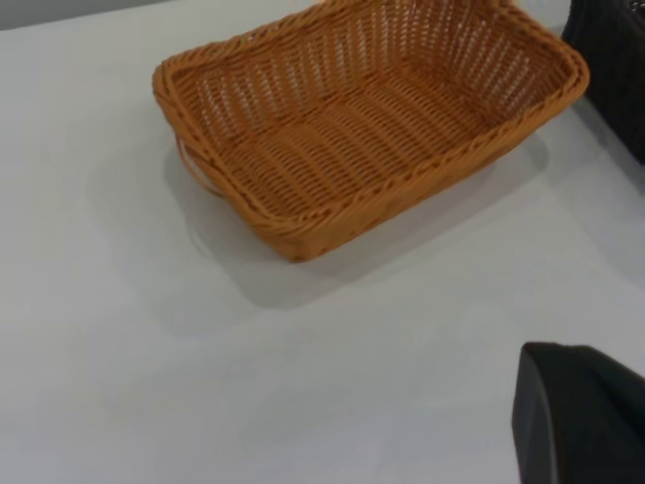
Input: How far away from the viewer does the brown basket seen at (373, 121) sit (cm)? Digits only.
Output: 52.4
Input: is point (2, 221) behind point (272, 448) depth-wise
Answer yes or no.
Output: yes
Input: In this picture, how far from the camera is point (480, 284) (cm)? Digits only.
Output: 45.4
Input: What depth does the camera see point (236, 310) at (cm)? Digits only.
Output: 43.3
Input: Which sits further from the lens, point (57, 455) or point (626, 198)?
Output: point (626, 198)
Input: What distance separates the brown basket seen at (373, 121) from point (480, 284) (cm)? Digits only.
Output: 16.9
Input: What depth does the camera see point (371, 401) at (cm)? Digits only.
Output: 39.9
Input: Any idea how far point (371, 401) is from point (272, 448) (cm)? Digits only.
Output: 6.9
